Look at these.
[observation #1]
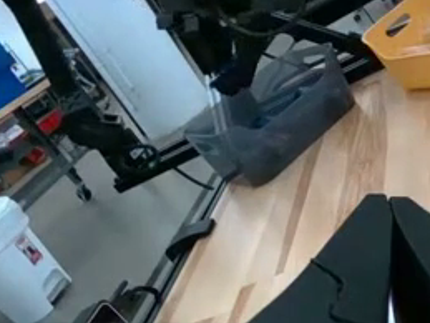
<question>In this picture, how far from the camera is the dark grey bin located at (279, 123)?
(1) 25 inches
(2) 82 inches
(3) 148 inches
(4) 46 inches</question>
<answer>1</answer>
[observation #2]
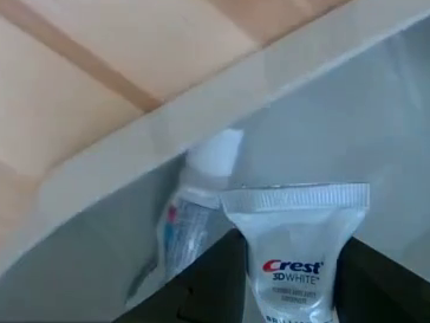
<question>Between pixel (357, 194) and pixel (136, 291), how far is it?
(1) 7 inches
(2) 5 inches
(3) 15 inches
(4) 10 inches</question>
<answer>2</answer>
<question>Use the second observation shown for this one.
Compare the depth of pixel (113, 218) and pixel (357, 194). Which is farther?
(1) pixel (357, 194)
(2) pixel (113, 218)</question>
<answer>2</answer>
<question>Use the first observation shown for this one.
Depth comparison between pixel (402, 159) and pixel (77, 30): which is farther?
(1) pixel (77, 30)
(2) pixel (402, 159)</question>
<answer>1</answer>
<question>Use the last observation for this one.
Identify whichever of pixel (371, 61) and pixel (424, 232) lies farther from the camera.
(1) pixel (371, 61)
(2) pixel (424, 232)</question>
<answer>2</answer>
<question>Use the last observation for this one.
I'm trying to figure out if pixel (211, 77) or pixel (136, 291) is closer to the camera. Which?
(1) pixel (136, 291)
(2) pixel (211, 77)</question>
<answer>2</answer>
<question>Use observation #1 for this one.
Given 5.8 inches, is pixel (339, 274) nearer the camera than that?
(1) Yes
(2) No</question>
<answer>1</answer>
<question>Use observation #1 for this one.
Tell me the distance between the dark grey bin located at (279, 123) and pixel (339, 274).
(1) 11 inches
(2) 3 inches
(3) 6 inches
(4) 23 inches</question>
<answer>4</answer>
